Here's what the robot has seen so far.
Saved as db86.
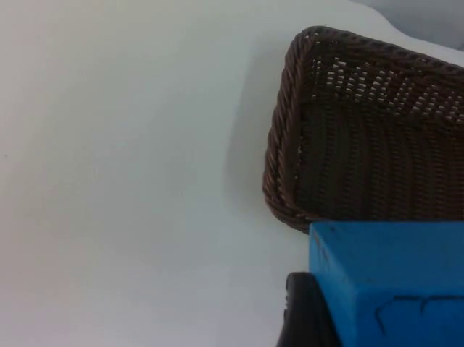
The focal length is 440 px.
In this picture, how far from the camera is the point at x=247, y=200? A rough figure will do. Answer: In this image, the depth of the point at x=247, y=200 is roughly 39cm.
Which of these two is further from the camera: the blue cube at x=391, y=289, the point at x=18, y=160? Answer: Comparing the blue cube at x=391, y=289 with the point at x=18, y=160, the object at greater depth is the point at x=18, y=160.
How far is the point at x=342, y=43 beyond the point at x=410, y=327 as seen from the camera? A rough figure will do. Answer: The depth gap between the point at x=410, y=327 and the farther point at x=342, y=43 is 32cm.
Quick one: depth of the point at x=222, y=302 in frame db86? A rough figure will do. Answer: The point at x=222, y=302 in frame db86 is at a depth of 35cm.
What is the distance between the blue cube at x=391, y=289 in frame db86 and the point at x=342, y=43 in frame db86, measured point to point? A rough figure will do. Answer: A straight line from the blue cube at x=391, y=289 in frame db86 to the point at x=342, y=43 in frame db86 would be 35cm long.
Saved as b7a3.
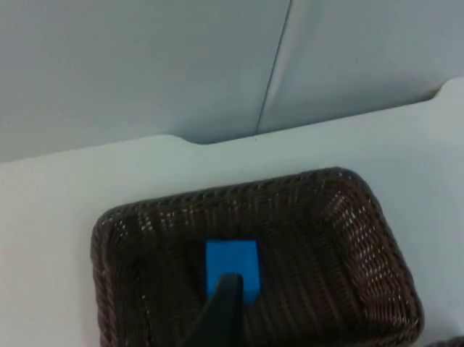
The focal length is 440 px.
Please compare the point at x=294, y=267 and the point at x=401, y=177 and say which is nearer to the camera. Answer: From the camera's viewpoint, the closer of the point at x=294, y=267 and the point at x=401, y=177 is the point at x=294, y=267.
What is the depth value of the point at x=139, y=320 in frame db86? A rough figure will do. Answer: The photo places the point at x=139, y=320 in frame db86 at a depth of 34cm.
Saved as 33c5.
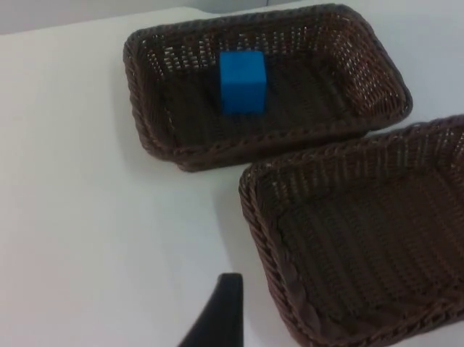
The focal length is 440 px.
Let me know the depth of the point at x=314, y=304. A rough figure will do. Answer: The z-distance from the camera to the point at x=314, y=304 is 10cm.
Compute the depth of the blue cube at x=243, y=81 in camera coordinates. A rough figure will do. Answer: In camera coordinates, the blue cube at x=243, y=81 has a depth of 48cm.
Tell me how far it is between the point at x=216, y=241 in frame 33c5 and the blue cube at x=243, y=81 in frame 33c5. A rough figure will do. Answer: The segment joining the point at x=216, y=241 in frame 33c5 and the blue cube at x=243, y=81 in frame 33c5 has a length of 17cm.
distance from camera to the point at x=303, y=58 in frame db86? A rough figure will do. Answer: The point at x=303, y=58 in frame db86 is at a depth of 38cm.
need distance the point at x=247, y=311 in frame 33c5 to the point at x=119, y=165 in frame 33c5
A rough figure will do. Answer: The point at x=119, y=165 in frame 33c5 lies at a distance from the point at x=247, y=311 in frame 33c5 of about 21cm.
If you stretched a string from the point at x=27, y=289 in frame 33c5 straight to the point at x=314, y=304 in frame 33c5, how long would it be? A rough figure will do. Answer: Taking depth into account, the point at x=27, y=289 in frame 33c5 and the point at x=314, y=304 in frame 33c5 are 39cm apart.
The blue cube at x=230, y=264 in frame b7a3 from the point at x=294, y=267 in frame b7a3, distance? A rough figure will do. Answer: Taking depth into account, the blue cube at x=230, y=264 in frame b7a3 and the point at x=294, y=267 in frame b7a3 are 9cm apart.
